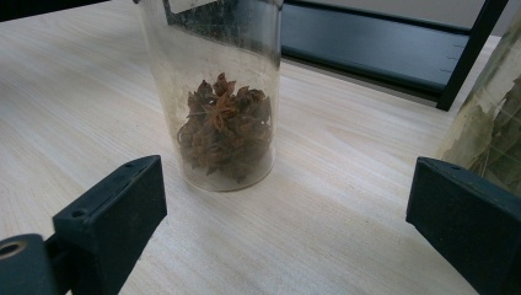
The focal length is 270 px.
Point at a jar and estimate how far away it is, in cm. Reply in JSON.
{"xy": [214, 38], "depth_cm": 10.7}
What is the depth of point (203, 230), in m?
0.14
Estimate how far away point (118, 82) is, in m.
0.26
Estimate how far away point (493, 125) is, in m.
0.11
